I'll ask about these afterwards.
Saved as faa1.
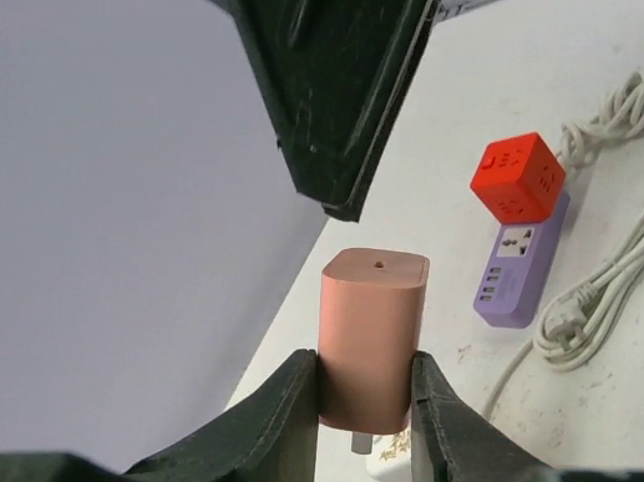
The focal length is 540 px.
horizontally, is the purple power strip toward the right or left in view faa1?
right
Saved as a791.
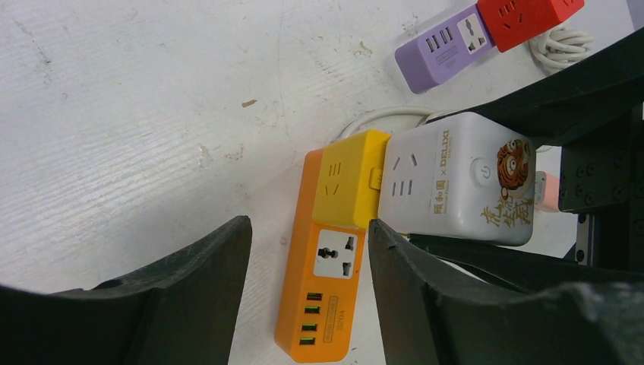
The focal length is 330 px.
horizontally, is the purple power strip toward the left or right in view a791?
right
